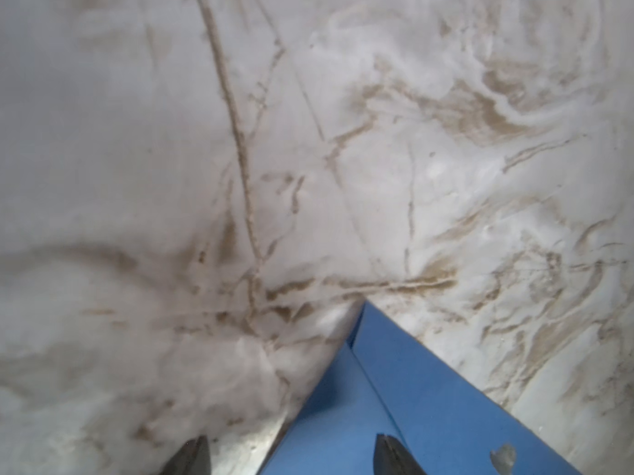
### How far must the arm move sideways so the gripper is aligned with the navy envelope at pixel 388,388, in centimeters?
About 3.6 cm right, I think.

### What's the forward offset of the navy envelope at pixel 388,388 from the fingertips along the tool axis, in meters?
That'd be 0.025 m.

